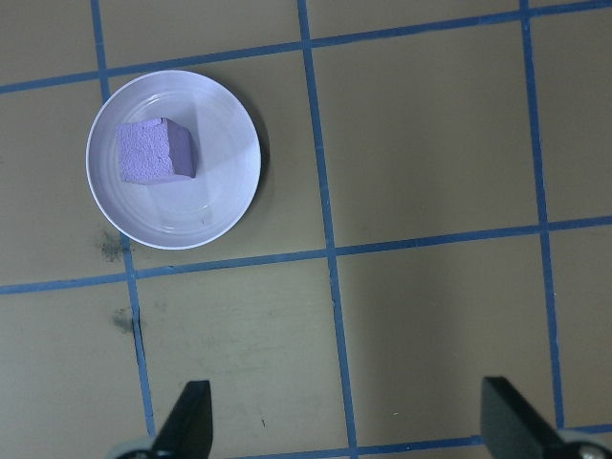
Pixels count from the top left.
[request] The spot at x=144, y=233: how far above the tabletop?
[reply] 18 millimetres
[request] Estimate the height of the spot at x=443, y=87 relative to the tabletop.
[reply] 0 millimetres
